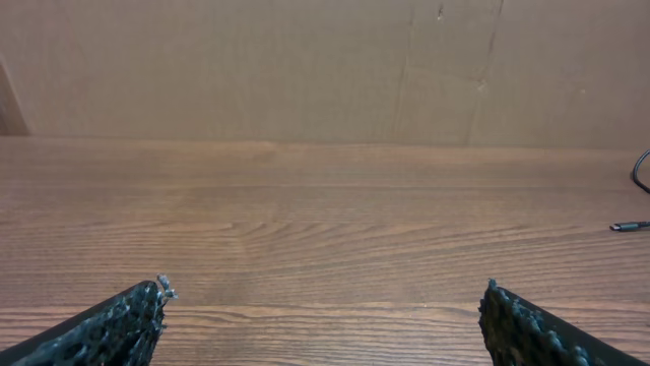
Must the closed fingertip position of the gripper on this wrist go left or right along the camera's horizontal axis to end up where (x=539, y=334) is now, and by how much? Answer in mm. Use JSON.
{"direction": "right", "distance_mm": 47}

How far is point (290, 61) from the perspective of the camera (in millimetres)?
560

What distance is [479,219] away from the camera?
425 millimetres

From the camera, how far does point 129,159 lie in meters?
0.538

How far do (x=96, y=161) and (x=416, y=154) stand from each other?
537mm

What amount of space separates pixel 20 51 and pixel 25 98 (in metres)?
0.080

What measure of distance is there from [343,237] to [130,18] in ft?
1.585

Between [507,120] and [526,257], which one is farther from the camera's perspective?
[507,120]

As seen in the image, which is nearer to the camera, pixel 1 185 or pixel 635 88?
pixel 1 185

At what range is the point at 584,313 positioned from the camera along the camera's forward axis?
0.990 ft

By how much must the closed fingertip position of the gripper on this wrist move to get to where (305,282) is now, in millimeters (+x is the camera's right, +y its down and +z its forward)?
(-20, 63, 229)

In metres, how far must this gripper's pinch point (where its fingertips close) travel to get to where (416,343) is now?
0.214

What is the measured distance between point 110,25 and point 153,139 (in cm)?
19.3

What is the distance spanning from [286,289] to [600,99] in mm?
676

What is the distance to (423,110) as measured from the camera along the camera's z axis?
2.002ft

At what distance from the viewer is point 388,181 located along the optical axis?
0.502m

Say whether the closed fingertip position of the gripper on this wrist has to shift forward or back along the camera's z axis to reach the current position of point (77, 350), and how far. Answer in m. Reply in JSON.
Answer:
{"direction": "back", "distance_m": 0.031}

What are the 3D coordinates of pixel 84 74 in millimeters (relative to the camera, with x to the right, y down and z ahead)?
(-413, -186, 557)

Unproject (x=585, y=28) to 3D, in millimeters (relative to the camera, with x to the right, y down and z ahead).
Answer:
(437, -261, 550)

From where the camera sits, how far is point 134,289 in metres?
0.084

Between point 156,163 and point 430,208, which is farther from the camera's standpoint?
point 156,163

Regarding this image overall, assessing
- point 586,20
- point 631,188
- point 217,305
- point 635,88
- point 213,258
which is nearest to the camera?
point 217,305

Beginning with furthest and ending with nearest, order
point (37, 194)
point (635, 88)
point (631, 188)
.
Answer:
point (635, 88), point (631, 188), point (37, 194)

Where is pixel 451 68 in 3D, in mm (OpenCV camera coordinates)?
(219, -201, 575)

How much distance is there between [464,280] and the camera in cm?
33.3

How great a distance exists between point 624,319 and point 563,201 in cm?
20.9

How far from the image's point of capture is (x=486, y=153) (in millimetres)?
609
